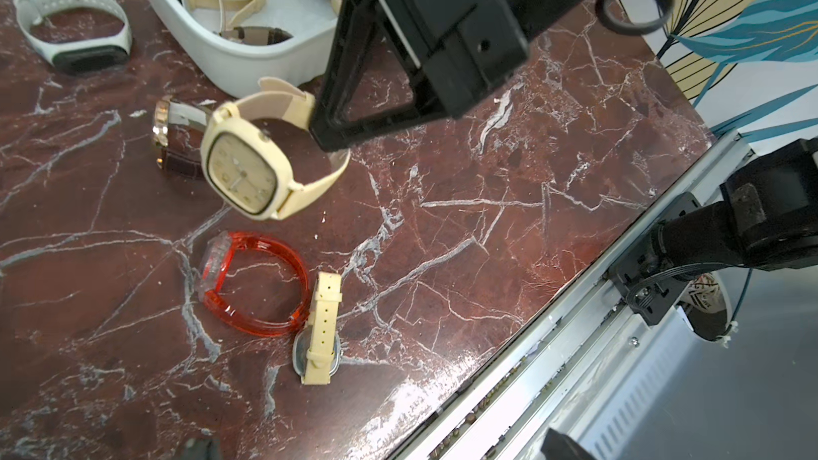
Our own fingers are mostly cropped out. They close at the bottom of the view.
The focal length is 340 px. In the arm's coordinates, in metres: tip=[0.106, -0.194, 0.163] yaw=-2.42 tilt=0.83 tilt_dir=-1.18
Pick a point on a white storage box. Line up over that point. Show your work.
White storage box: at (299, 11)
Spot straight below the gripper: (305, 404)
Error right in the picture: about -0.027 m
Error up in the picture: about 0.334 m
Picture right, in the arm's axes = (cos(yaw), sin(yaw)) = (cos(-2.42), sin(-2.42)) = (-0.751, -0.661)
Picture up, in the arm's axes = (-sin(yaw), cos(yaw)) = (0.661, -0.751)
Move = error right * picture right + error up * picture up = -0.027 * (-0.751, -0.661) + 0.334 * (0.661, -0.751) = (0.241, -0.233) m
Target = tip + move = (0.106, -0.194) + (0.241, -0.233) = (0.347, -0.427) m
Length of the move = sqrt(0.241^2 + (-0.233)^2) = 0.335 m
Lined up already (within 0.02 m)? 0.335 >= 0.02, so no
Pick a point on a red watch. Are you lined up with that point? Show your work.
Red watch: at (225, 243)
Spot straight below the gripper: (305, 404)
Error right in the picture: about -0.062 m
Error up in the picture: about 0.095 m
Picture right, in the arm's axes = (cos(yaw), sin(yaw)) = (cos(-2.42), sin(-2.42)) = (-0.751, -0.661)
Picture up, in the arm's axes = (-sin(yaw), cos(yaw)) = (0.661, -0.751)
Move = error right * picture right + error up * picture up = -0.062 * (-0.751, -0.661) + 0.095 * (0.661, -0.751) = (0.109, -0.030) m
Target = tip + move = (0.106, -0.194) + (0.109, -0.030) = (0.215, -0.224) m
Length of the move = sqrt(0.109^2 + (-0.030)^2) = 0.113 m
Lined up (within 0.02 m)? 0.113 >= 0.02, so no
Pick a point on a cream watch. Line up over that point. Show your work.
Cream watch: at (245, 164)
Spot straight below the gripper: (305, 404)
Error right in the picture: about -0.047 m
Error up in the picture: about 0.092 m
Picture right, in the arm's axes = (cos(yaw), sin(yaw)) = (cos(-2.42), sin(-2.42)) = (-0.751, -0.661)
Picture up, in the arm's axes = (-sin(yaw), cos(yaw)) = (0.661, -0.751)
Move = error right * picture right + error up * picture up = -0.047 * (-0.751, -0.661) + 0.092 * (0.661, -0.751) = (0.096, -0.038) m
Target = tip + move = (0.106, -0.194) + (0.096, -0.038) = (0.202, -0.232) m
Length of the move = sqrt(0.096^2 + (-0.038)^2) = 0.103 m
Lined up already (within 0.02 m)? 0.103 >= 0.02, so no
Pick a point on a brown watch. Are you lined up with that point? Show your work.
Brown watch: at (188, 116)
Spot straight below the gripper: (305, 404)
Error right in the picture: about -0.102 m
Error up in the picture: about 0.193 m
Picture right, in the arm's axes = (cos(yaw), sin(yaw)) = (cos(-2.42), sin(-2.42)) = (-0.751, -0.661)
Picture up, in the arm's axes = (-sin(yaw), cos(yaw)) = (0.661, -0.751)
Move = error right * picture right + error up * picture up = -0.102 * (-0.751, -0.661) + 0.193 * (0.661, -0.751) = (0.204, -0.078) m
Target = tip + move = (0.106, -0.194) + (0.204, -0.078) = (0.310, -0.272) m
Length of the move = sqrt(0.204^2 + (-0.078)^2) = 0.218 m
Lined up (within 0.02 m)? 0.218 >= 0.02, so no
